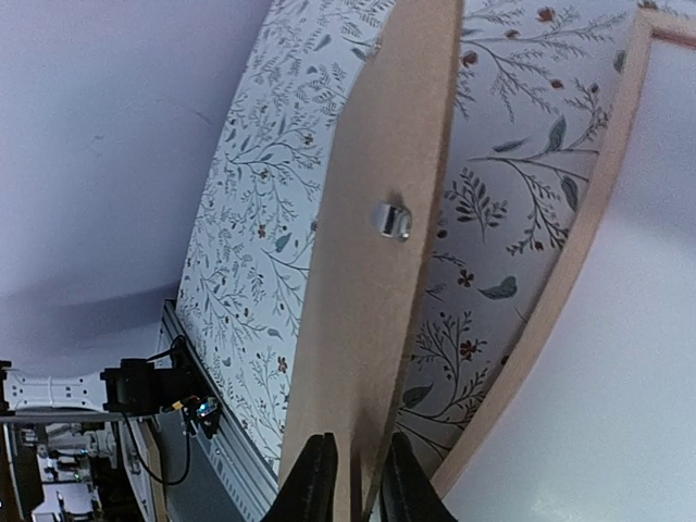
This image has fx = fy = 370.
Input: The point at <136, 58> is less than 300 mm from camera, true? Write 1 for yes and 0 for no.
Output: 0
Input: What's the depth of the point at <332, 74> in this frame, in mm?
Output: 384 mm
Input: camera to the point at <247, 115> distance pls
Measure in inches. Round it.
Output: 21 in
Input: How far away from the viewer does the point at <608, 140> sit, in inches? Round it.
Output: 7 in
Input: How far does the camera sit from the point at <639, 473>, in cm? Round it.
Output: 15 cm
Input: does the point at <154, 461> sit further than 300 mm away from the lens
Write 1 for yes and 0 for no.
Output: 1
